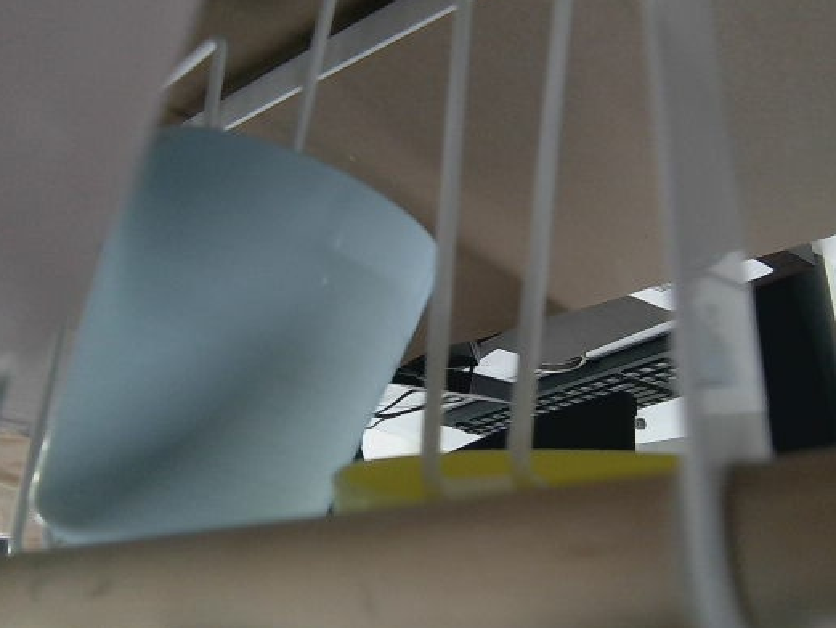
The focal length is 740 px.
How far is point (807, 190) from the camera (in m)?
0.312
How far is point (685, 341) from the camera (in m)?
0.066
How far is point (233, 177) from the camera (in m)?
0.151
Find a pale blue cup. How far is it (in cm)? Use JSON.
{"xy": [262, 286], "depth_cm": 14.9}
